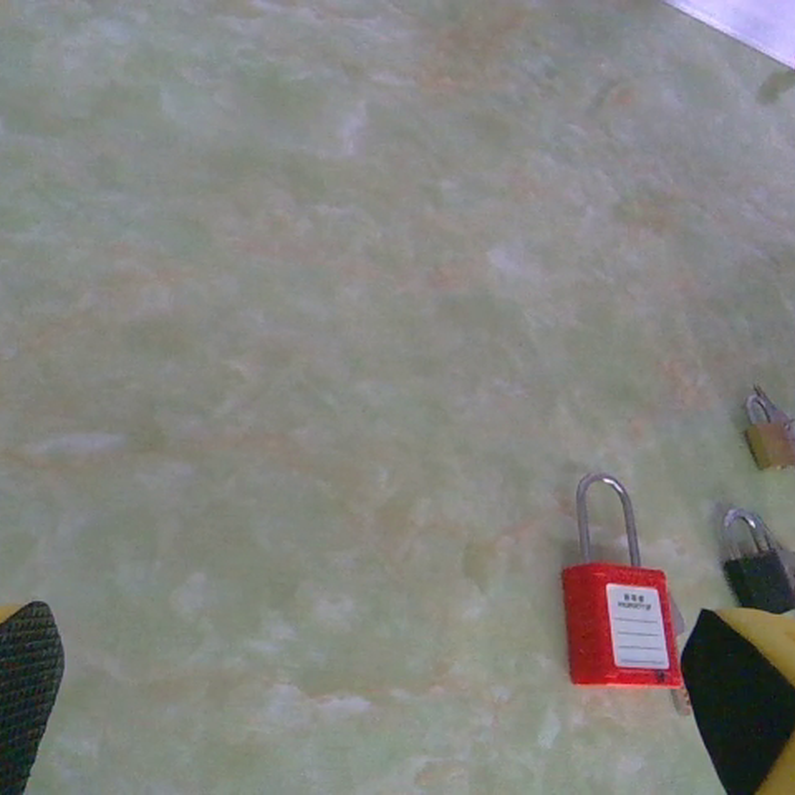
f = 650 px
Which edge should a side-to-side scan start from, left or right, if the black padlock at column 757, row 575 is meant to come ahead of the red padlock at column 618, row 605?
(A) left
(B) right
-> B
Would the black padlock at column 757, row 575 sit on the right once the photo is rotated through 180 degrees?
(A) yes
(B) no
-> B
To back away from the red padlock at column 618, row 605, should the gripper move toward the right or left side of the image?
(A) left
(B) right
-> A
